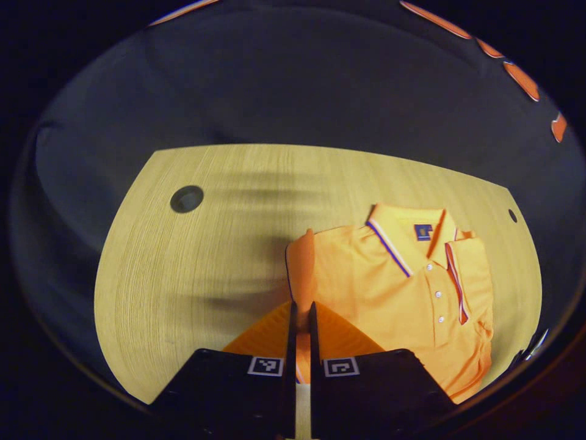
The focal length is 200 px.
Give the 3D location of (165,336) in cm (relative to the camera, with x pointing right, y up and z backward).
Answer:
(-16.0, -16.0, -15.9)

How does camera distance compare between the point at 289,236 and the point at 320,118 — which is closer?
the point at 289,236

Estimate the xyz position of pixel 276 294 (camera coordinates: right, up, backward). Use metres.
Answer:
(-0.020, -0.098, -0.210)

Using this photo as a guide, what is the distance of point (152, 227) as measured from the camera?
24.8 centimetres

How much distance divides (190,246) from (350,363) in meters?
0.24

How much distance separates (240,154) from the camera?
1.157 ft

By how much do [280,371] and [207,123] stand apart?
0.41 metres

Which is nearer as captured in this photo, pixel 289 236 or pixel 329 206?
pixel 289 236

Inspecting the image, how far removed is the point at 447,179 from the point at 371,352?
1.643 ft

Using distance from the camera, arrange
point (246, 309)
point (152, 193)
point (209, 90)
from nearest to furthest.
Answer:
point (246, 309) < point (209, 90) < point (152, 193)

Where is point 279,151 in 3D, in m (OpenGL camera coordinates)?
(-0.028, 0.155, -0.366)

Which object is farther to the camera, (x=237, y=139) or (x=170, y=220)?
(x=237, y=139)

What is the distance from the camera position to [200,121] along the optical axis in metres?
0.30

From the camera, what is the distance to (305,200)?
29.6 centimetres

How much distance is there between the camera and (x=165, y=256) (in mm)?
224

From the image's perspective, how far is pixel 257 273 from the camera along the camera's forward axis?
224 mm

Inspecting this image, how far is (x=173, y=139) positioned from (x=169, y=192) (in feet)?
0.52

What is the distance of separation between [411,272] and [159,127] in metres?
0.54

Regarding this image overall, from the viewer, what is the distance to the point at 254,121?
1.025ft

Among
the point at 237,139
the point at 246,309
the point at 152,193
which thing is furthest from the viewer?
the point at 237,139

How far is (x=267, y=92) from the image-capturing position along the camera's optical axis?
251mm

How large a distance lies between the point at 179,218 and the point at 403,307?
344mm

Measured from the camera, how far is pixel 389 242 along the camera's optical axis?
249 millimetres
